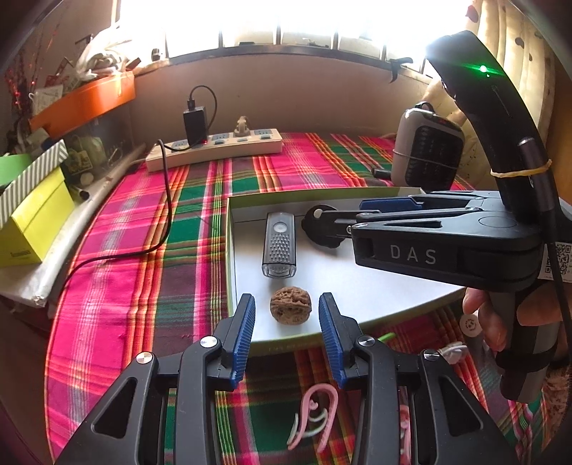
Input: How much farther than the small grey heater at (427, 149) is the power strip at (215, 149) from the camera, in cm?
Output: 9.9 cm
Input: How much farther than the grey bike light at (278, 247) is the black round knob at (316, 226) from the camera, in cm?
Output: 2.8 cm
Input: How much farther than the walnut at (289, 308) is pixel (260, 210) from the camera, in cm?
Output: 8.3 cm
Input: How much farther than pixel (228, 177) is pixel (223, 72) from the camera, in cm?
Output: 7.7 cm
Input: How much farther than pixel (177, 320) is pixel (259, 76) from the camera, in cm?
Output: 24.8 cm
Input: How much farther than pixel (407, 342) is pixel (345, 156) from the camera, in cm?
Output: 23.4 cm
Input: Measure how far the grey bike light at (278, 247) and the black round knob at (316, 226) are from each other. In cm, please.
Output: 4.9 cm
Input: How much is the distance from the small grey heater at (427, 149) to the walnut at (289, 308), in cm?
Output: 28.0 cm
